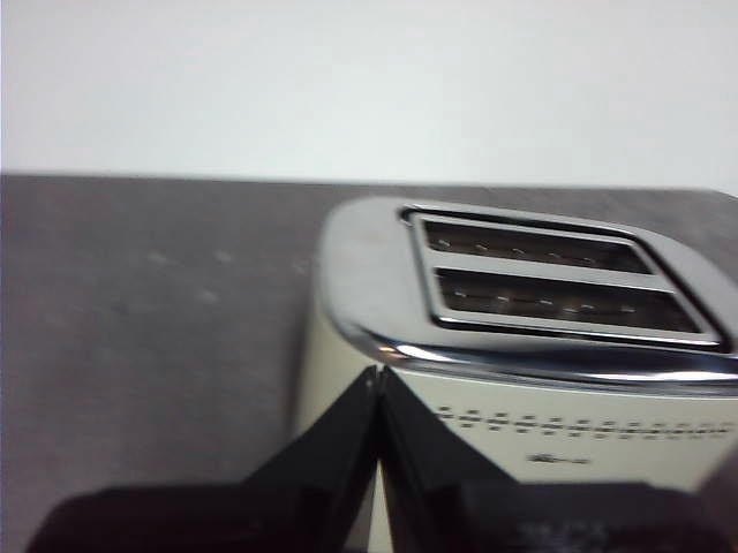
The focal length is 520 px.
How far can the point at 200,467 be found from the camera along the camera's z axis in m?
0.362

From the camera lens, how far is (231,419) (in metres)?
0.399

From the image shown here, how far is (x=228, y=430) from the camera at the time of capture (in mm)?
391

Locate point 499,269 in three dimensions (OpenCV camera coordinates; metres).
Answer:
(0.066, -0.004, 0.283)

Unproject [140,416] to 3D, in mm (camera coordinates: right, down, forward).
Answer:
(-175, 103, 388)

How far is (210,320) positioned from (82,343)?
0.104 m

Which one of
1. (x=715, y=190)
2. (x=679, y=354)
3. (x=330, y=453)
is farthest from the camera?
(x=715, y=190)

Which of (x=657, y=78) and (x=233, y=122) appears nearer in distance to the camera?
(x=233, y=122)

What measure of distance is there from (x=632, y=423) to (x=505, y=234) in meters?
0.133

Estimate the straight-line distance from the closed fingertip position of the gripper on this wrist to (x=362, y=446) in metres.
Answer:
0.036

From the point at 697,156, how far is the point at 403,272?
91.8 cm

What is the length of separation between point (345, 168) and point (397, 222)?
1.596ft

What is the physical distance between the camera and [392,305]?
9.51 inches

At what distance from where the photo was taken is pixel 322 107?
71.1 cm

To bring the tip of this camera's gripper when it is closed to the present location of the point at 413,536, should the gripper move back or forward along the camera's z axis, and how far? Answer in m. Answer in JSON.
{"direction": "back", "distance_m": 0.049}

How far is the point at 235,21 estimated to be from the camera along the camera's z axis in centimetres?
62.2

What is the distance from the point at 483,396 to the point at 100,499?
0.192 m

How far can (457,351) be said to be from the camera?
22.5 centimetres

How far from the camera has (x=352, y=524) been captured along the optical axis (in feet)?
0.299

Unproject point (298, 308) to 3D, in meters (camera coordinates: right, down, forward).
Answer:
(-0.079, 0.031, 0.521)

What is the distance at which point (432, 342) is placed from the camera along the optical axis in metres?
0.227

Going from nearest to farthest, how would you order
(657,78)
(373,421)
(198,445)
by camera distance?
(373,421)
(198,445)
(657,78)

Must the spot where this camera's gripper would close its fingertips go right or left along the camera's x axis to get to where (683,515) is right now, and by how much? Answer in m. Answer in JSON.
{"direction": "right", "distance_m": 0.031}

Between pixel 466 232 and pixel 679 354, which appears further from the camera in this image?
pixel 466 232

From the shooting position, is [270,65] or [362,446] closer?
[362,446]

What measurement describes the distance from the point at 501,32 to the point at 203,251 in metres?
0.497

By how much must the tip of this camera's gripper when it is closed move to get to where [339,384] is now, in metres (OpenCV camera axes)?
(-0.018, 0.023, 0.110)
